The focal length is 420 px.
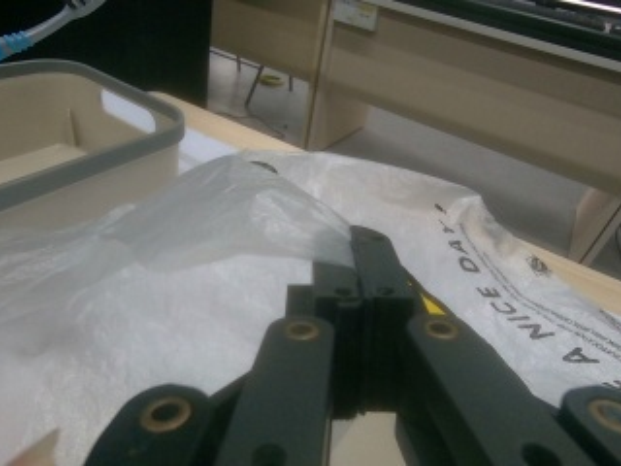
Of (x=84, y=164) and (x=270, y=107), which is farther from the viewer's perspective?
(x=270, y=107)

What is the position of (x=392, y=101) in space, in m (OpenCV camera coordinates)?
(0.313, -0.497, 1.602)

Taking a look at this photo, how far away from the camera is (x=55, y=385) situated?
24.4 cm

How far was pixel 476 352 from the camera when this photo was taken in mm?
65

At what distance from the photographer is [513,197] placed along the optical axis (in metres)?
1.968

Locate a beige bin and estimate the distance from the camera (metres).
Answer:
[45, 146], 0.446 metres

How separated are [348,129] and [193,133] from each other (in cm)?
168.6

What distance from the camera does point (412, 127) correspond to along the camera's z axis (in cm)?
240.8

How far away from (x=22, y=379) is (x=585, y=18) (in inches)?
69.66

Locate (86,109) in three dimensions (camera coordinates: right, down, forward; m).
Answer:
(-0.232, -0.128, 0.435)

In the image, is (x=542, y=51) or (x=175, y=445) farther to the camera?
(x=542, y=51)

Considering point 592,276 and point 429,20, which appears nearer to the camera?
point 592,276

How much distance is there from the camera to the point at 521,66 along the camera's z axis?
4.345ft

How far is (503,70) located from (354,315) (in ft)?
4.967

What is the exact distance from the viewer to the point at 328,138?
2.019 m

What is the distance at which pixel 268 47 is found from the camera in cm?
174.3

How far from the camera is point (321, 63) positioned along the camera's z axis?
1660mm

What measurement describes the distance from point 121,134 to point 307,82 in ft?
4.674

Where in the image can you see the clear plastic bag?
[191,233]
